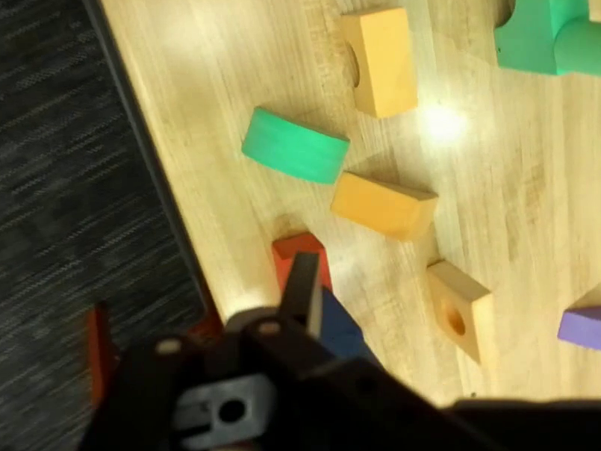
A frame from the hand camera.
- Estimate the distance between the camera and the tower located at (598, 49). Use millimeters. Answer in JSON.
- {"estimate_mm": 356}
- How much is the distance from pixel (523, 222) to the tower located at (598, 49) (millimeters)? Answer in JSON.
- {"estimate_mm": 224}
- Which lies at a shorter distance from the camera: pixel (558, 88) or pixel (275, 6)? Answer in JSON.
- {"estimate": "pixel (275, 6)"}
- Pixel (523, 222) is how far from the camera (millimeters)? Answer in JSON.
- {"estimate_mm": 544}
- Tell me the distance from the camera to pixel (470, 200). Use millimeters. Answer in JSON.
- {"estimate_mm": 513}
